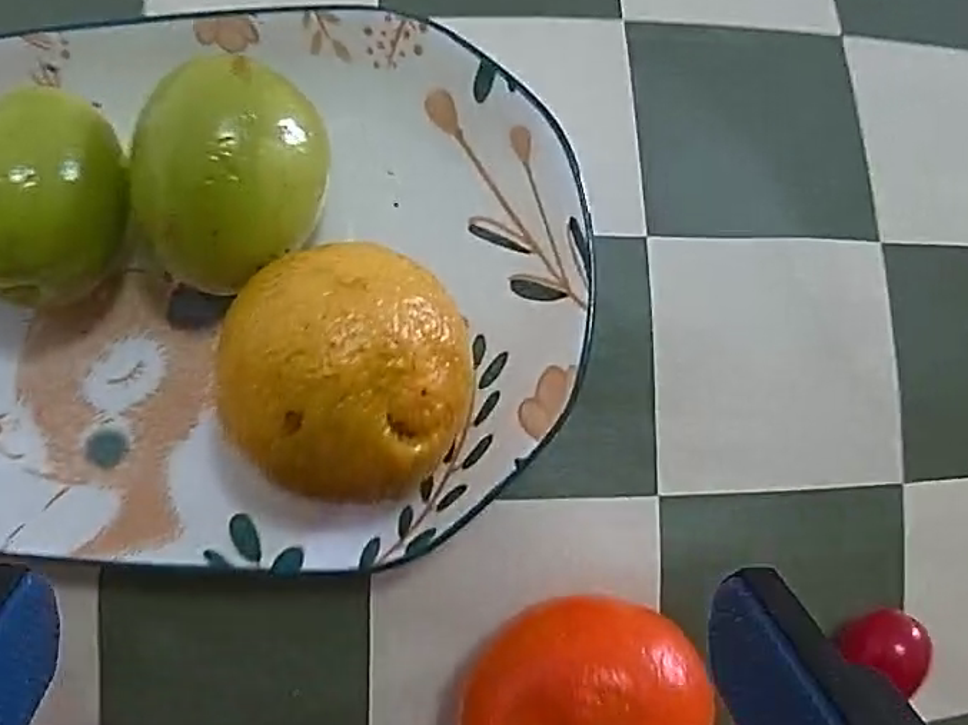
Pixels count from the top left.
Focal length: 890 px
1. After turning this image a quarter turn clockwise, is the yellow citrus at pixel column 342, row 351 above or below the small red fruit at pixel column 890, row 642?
above
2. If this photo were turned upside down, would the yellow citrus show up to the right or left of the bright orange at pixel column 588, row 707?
right
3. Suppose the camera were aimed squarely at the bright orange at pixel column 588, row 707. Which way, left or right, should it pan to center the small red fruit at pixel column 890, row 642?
right
